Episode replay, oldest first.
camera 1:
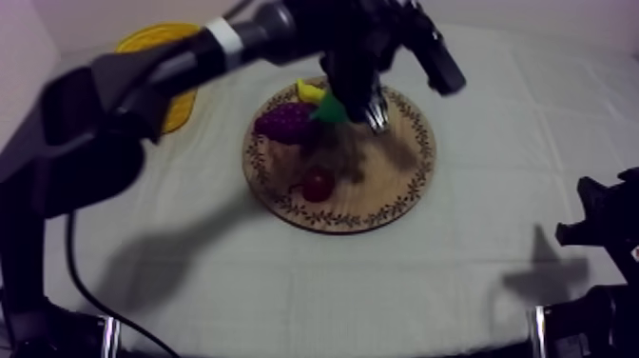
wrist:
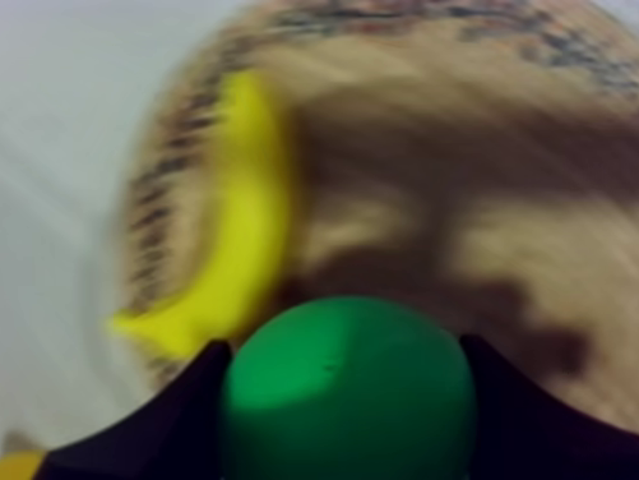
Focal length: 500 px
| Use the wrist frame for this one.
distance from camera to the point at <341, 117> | 22.2 cm |
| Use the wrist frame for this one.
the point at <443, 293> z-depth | 22.5 cm |
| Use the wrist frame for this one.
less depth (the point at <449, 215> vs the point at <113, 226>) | the point at <449, 215> |
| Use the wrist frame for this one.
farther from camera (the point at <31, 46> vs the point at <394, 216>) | the point at <31, 46> |
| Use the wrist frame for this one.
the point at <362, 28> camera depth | 20.7 cm |
